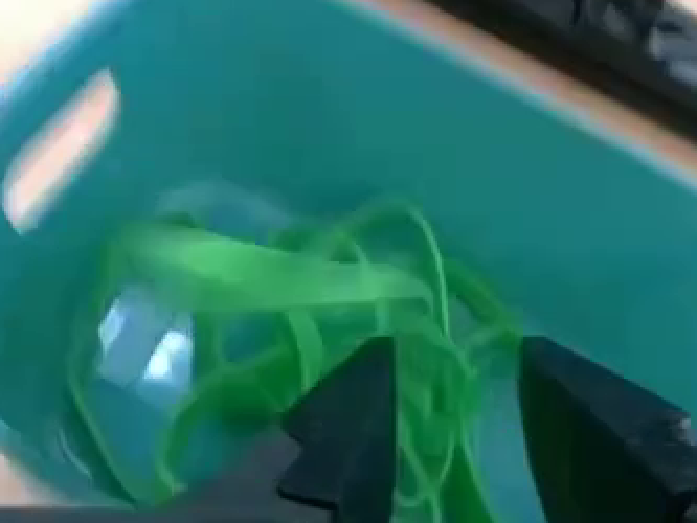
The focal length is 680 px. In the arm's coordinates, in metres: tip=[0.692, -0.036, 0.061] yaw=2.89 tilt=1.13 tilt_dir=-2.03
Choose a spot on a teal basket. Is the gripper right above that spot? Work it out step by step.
Teal basket: pixel (294, 103)
Spot straight below the gripper: (352, 493)
Error right in the picture ≈ -0.031 m
Error up in the picture ≈ 0.069 m
Picture right, in the arm's axes = (cos(yaw), sin(yaw)) = (cos(2.89), sin(2.89)) = (-0.969, 0.249)
Picture up, in the arm's axes = (-sin(yaw), cos(yaw)) = (-0.249, -0.969)
Move = error right × picture right + error up × picture up = -0.031 × (-0.969, 0.249) + 0.069 × (-0.249, -0.969) = (0.013, -0.075) m
New position = tip + move = (0.692, -0.036) + (0.013, -0.075) = (0.705, -0.111) m
Distance to move = √(0.013² + (-0.075)²) = 0.076 m
Lined up (within 0.02 m)? 0.076 ≥ 0.02, so no
